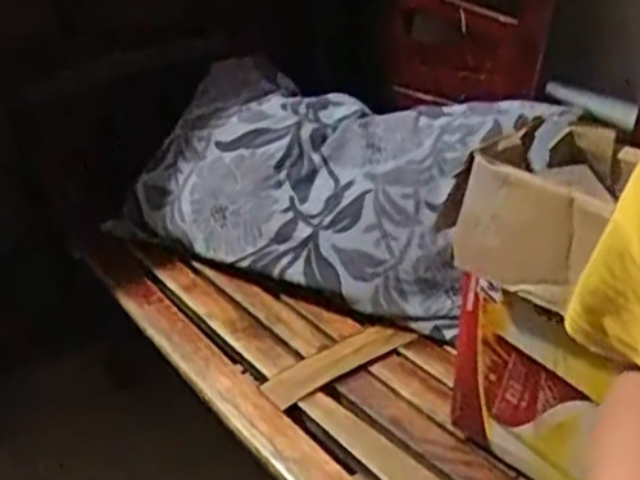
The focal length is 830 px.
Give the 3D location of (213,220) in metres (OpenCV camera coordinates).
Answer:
(-0.136, -0.025, 1.063)

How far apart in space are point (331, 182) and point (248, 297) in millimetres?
171

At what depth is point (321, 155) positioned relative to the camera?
104.8 cm

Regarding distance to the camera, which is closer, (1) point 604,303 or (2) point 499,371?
(1) point 604,303

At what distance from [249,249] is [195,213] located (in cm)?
11.3

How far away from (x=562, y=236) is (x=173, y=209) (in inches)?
24.16

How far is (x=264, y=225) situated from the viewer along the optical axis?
3.293ft

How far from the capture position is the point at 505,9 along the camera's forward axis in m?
1.05

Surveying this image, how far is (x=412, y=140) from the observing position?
1038mm

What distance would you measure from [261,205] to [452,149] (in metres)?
0.24

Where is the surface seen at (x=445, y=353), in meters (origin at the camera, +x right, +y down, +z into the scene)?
(0.133, 0.120, 0.877)

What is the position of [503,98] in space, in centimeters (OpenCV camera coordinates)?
(23.4, -18.1, 105.2)

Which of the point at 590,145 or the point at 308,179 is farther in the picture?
the point at 308,179

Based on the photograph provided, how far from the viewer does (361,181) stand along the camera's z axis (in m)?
0.98

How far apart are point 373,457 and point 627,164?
35.3 centimetres

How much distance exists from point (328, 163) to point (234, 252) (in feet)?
0.53

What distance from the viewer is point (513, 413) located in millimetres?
695

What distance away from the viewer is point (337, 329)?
916 mm

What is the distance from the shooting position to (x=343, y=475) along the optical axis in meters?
0.75

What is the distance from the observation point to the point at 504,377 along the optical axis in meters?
0.68

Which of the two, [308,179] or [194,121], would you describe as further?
[194,121]

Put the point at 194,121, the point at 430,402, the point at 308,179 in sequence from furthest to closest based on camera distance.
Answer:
1. the point at 194,121
2. the point at 308,179
3. the point at 430,402

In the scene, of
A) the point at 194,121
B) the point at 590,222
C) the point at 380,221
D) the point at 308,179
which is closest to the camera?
the point at 590,222
